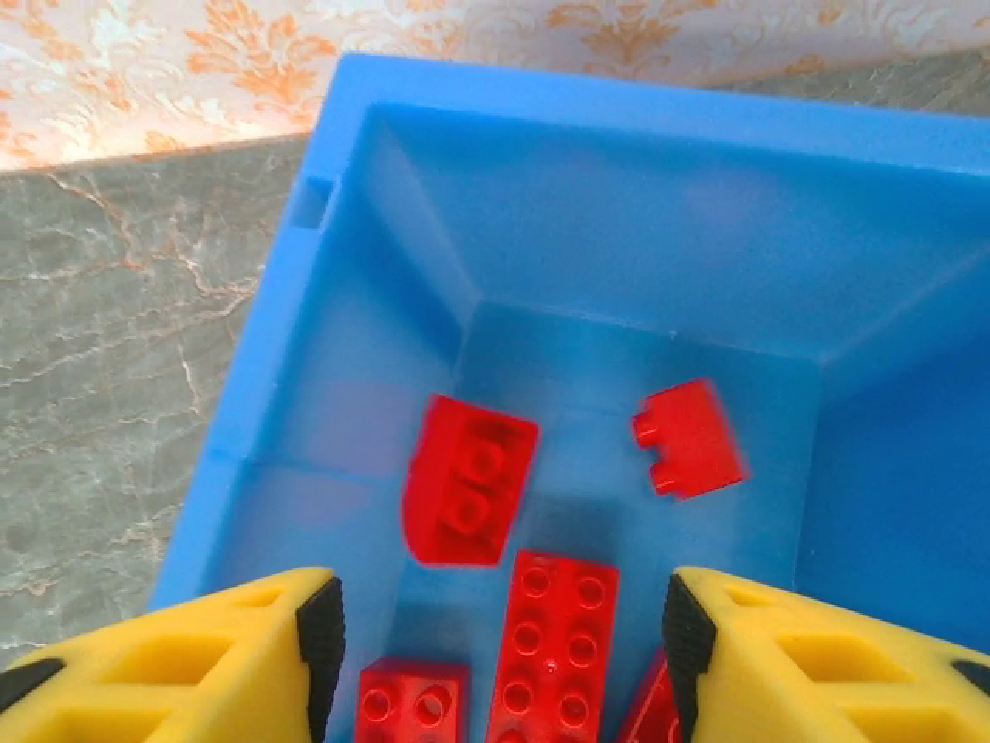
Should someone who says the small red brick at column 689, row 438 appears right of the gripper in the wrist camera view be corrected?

no

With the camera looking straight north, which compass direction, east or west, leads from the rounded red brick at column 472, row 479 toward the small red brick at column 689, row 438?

east

